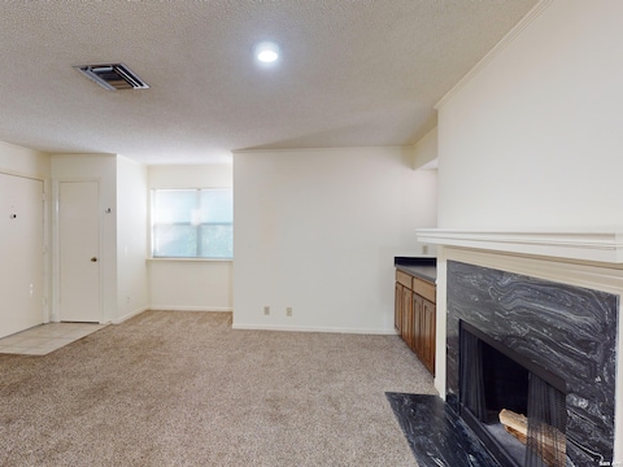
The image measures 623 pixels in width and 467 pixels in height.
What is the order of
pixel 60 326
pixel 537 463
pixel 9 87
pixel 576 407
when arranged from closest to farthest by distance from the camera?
pixel 576 407
pixel 537 463
pixel 9 87
pixel 60 326

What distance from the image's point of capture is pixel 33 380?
244cm

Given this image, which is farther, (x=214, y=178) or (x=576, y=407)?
(x=214, y=178)

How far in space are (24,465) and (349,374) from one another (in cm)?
246

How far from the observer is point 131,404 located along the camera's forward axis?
7.30 feet

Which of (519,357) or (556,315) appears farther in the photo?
(519,357)

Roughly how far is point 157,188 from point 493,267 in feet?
16.2

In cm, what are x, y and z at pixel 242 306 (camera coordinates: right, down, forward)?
(-101, 103, 410)

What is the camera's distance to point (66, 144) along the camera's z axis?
3506 mm

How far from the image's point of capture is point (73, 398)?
223cm

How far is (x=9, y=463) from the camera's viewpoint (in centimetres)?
157

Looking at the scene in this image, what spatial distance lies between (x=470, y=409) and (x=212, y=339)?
2762mm

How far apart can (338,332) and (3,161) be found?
489 centimetres

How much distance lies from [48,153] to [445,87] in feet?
16.9

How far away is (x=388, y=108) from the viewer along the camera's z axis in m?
2.81

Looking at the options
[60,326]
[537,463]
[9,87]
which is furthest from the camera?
[60,326]

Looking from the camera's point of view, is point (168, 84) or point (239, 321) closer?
point (168, 84)

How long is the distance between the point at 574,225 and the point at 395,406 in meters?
1.80

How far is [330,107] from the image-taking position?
107 inches

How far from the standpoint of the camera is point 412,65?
2.09m

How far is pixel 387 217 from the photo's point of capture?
13.6 ft

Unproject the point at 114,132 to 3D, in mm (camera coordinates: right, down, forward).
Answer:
(-2239, -1137, 3116)

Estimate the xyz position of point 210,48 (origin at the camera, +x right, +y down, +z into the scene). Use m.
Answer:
(-0.62, -1.11, 1.73)
